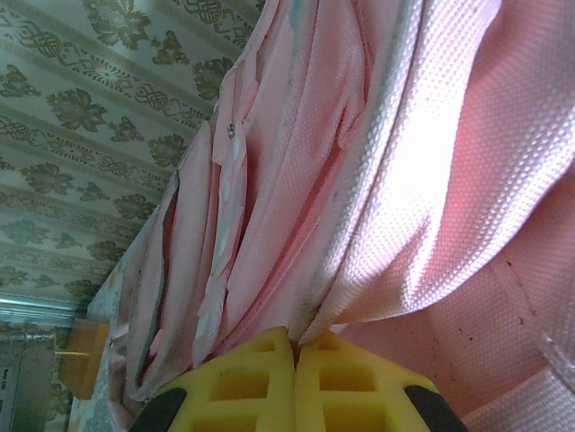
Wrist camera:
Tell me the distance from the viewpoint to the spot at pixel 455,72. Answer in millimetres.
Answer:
70mm
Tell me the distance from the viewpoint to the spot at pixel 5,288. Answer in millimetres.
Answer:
710mm
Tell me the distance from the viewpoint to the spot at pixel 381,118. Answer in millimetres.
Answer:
69mm
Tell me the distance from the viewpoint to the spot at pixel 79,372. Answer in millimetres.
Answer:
604mm
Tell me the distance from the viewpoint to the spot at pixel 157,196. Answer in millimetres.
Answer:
617mm
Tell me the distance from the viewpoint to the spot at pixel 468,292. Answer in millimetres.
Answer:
108mm
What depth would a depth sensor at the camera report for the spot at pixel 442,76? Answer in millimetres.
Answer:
69mm
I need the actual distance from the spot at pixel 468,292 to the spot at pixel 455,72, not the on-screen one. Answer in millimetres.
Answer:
68mm
